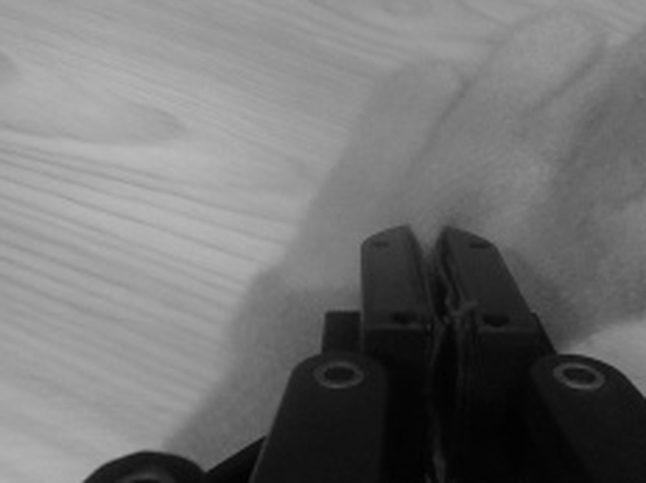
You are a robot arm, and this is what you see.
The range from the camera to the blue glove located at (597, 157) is 104 millimetres.
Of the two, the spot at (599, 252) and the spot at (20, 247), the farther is the spot at (20, 247).
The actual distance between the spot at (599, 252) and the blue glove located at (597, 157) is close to 19 millimetres.
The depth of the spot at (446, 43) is 155 millimetres.
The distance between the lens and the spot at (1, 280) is 142 millimetres.
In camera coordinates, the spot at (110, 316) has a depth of 137 millimetres.
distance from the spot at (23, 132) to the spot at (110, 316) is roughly 55 millimetres
